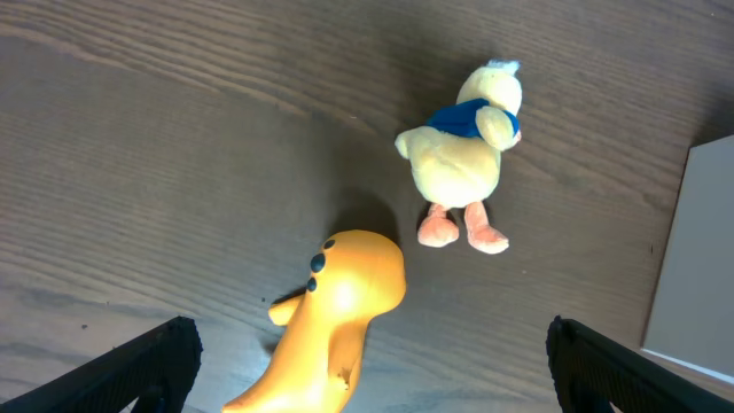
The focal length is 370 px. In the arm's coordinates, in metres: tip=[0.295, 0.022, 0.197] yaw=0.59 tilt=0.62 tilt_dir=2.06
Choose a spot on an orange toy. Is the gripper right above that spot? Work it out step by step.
Orange toy: at (356, 286)
Going straight down, the gripper lands at: (351, 295)
Gap right in the image ~ 0.003 m
Gap up in the image ~ 0.006 m
Image right, in the arm's axes = (cos(yaw), sin(yaw)) = (cos(0.59), sin(0.59)) = (0.831, 0.556)
Image up, in the arm's axes = (-sin(yaw), cos(yaw)) = (-0.556, 0.831)
Move = gap right * image right + gap up * image up = 0.003 * (0.831, 0.556) + 0.006 * (-0.556, 0.831) = (-0.001, 0.007) m
Target = tip + move = (0.295, 0.022) + (-0.001, 0.007) = (0.294, 0.029) m
Length of the move = sqrt((-0.001)**2 + 0.007**2) = 0.007 m
Lined up (within 0.02 m)? 0.007 < 0.02, so yes
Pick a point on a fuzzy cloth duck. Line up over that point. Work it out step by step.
Fuzzy cloth duck: at (452, 148)
Going straight down, the gripper lands at: (351, 295)
Gap right in the image ~ 0.067 m
Gap up in the image ~ 0.098 m
Image right, in the arm's axes = (cos(yaw), sin(yaw)) = (cos(0.59), sin(0.59)) = (0.831, 0.556)
Image up, in the arm's axes = (-sin(yaw), cos(yaw)) = (-0.556, 0.831)
Move = gap right * image right + gap up * image up = 0.067 * (0.831, 0.556) + 0.098 * (-0.556, 0.831) = (0.001, 0.119) m
Target = tip + move = (0.295, 0.022) + (0.001, 0.119) = (0.296, 0.141) m
Length of the move = sqrt(0.001**2 + 0.119**2) = 0.119 m
Lined up before the move (within 0.02 m)? 0.119 >= 0.02, so no
